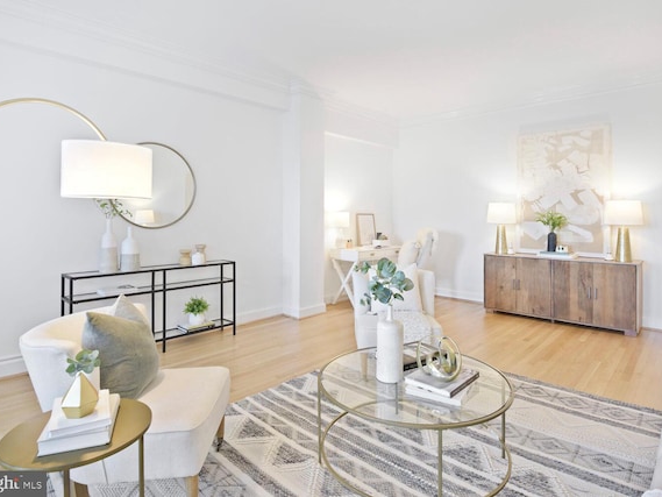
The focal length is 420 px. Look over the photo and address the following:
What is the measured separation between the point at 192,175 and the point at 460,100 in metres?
3.39

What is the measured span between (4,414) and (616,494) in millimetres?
3197

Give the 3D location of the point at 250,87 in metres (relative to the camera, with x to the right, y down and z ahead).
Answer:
(-0.83, -1.66, 4.31)

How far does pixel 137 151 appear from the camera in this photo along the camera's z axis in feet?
8.73

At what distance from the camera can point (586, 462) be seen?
1.93 metres

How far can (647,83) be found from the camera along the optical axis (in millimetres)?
4221

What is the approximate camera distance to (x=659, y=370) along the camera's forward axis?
3.09m

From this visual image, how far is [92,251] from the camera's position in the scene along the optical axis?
3404mm

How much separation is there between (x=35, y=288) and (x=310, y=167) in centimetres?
283

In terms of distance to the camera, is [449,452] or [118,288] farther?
[118,288]

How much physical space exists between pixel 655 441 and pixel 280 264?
12.0 feet

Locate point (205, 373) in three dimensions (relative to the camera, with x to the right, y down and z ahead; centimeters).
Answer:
(-61, 60, 203)

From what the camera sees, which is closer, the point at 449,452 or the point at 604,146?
the point at 449,452

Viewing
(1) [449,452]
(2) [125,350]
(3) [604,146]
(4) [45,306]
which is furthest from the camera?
(3) [604,146]

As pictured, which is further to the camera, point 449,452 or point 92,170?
point 92,170

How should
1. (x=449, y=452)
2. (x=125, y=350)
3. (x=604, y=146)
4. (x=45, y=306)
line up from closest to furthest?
(x=125, y=350), (x=449, y=452), (x=45, y=306), (x=604, y=146)

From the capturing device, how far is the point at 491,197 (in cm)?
541

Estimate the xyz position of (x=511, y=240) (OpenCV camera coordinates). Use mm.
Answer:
(2292, -103, 5235)

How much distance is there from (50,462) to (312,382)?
6.34 ft

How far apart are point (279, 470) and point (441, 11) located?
3109mm

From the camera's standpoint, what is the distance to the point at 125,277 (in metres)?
3.59

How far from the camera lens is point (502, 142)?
208 inches

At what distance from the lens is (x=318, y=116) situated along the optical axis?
4855 mm
